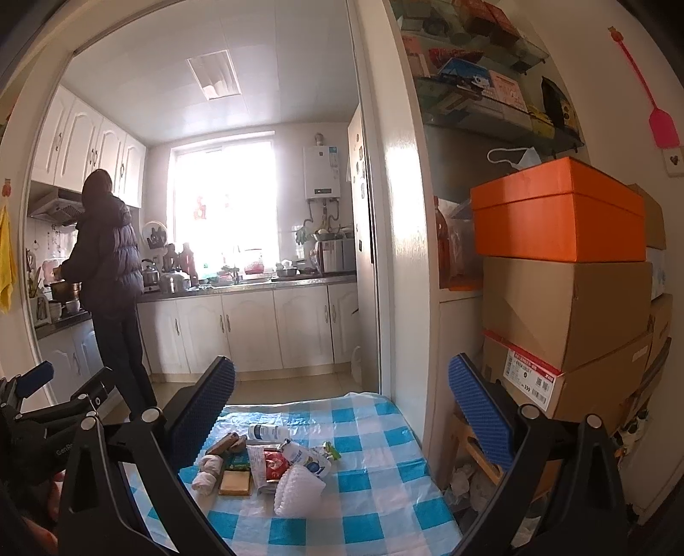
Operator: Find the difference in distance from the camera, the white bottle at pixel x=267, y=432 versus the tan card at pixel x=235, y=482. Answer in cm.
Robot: 13.7 centimeters
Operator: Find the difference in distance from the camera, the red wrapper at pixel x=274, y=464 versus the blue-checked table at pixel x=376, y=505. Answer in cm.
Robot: 6.3 centimeters
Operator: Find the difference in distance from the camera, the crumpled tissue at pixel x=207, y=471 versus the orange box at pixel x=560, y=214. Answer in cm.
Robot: 13.3 centimeters
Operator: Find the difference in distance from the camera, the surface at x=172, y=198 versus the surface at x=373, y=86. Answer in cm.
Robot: 161.8 centimeters
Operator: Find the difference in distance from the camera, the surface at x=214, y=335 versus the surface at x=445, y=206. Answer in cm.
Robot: 133.7 centimeters
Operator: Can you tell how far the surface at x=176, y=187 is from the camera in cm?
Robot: 218.8 centimeters
